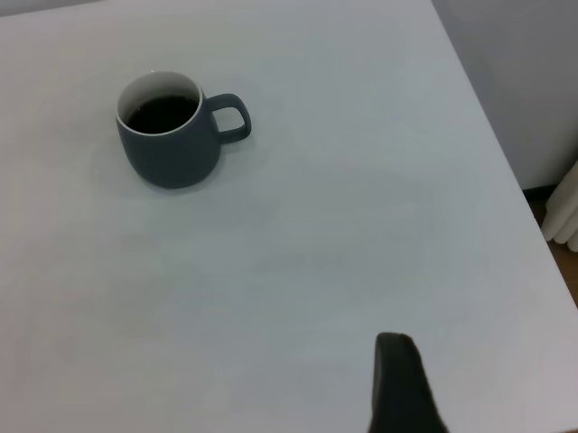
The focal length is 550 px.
What is the depth value of the spot at pixel (297, 247) (centimetres)? Reply in plain English.

Looking through the camera, the spot at pixel (297, 247) is about 52.7 centimeters away.

Depth estimate for the spot at pixel (435, 280), please. Use centimetres. Reply in plain English.

From where the picture was taken, the spot at pixel (435, 280) is about 51.1 centimeters away.

I'm trying to tell which is farther from the camera, the spot at pixel (310, 236) or the spot at pixel (251, 397). Reply in plain English.

Of the spot at pixel (310, 236) and the spot at pixel (251, 397), the more remote from the camera is the spot at pixel (310, 236).

From the camera, how far is the spot at pixel (363, 80) (centimetres)? Reply in plain English.

In this image, the depth of the spot at pixel (363, 80) is roughly 63.4 centimeters.

Depth reading at the spot at pixel (375, 300) (centimetres)? Reply in plain English.

The camera depth at the spot at pixel (375, 300) is 50.0 centimeters.

